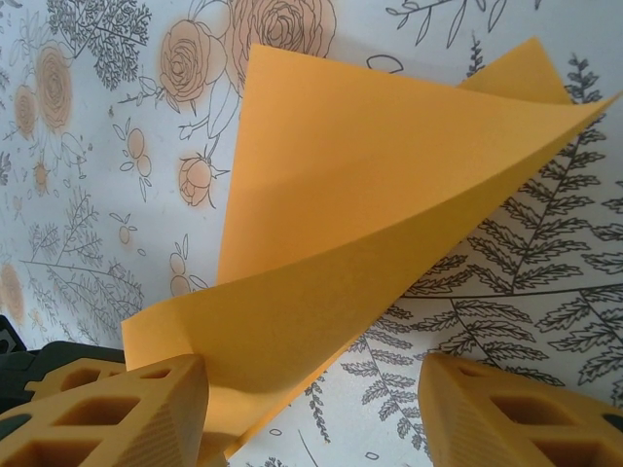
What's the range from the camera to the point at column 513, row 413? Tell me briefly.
73mm from the camera.

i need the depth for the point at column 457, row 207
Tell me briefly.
Roughly 71mm from the viewpoint.

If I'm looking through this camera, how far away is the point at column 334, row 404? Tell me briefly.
Around 113mm.

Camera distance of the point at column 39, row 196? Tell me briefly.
Maybe 221mm.

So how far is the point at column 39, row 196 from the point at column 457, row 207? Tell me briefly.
Just about 239mm.

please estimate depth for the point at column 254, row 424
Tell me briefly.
It's 121mm away.

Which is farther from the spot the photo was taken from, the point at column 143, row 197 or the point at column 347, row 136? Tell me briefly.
I'd go with the point at column 143, row 197.

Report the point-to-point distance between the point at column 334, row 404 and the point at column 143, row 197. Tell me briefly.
It comes to 109mm.

